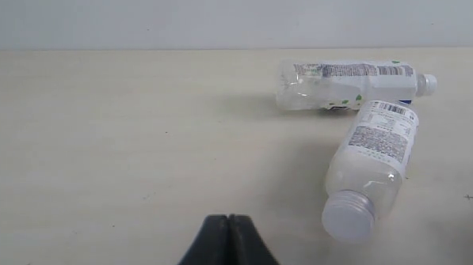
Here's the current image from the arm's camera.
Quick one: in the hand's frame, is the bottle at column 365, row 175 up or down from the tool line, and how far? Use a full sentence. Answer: The up/down offset of the bottle at column 365, row 175 from the tool axis, in the tool frame, is 71 mm down.
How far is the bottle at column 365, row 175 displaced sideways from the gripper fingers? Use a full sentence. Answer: Relative to the jaws, the side-to-side position of the bottle at column 365, row 175 is 114 mm to the right.
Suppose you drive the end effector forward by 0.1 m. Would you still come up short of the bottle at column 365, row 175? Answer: yes
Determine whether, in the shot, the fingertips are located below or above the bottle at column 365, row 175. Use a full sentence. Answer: The fingertips appear below the bottle at column 365, row 175 in the shot.
